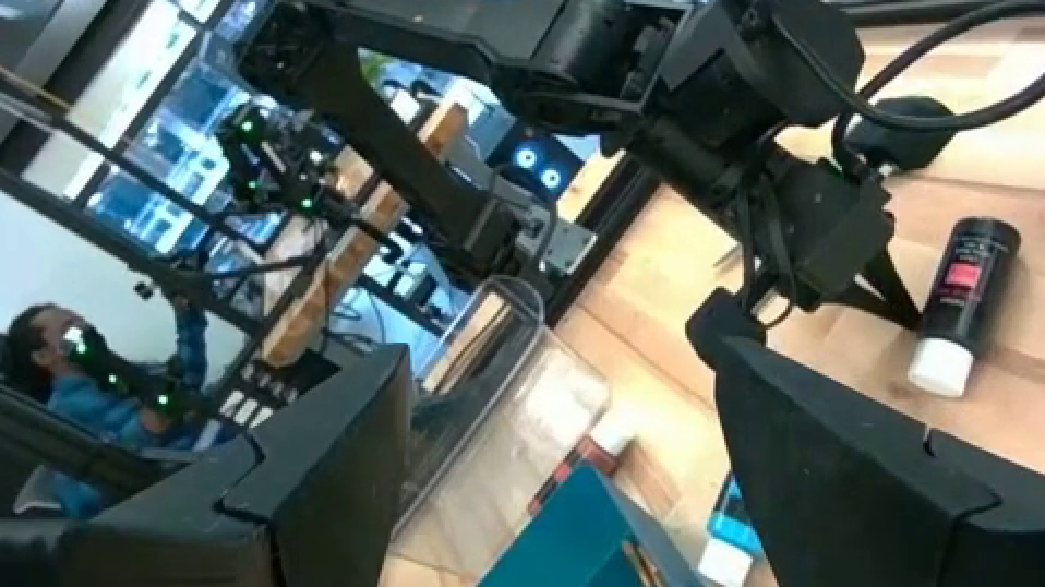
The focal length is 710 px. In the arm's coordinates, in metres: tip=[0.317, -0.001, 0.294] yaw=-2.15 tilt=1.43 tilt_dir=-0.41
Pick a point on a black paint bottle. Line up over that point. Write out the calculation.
Black paint bottle: pixel (967, 286)
Going straight down, the gripper lands: below the image
Offset right in the image ≈ 0.036 m
Offset up in the image ≈ 0.227 m
Image right, in the arm's axes = (cos(yaw), sin(yaw)) = (cos(-2.15), sin(-2.15)) = (-0.547, -0.837)
Image up, in the arm's axes = (-sin(yaw), cos(yaw)) = (0.837, -0.547)
Move = offset right × image right + offset up × image up = 0.036 × (-0.547, -0.837) + 0.227 × (0.837, -0.547) = (0.170, -0.154) m
Goal = tip + move = (0.317, -0.001) + (0.170, -0.154) = (0.487, -0.155) m
Length of the move = √(0.170² + (-0.154)²) = 0.229 m
Lined up before the move (within 0.02 m)? 0.229 ≥ 0.02, so no
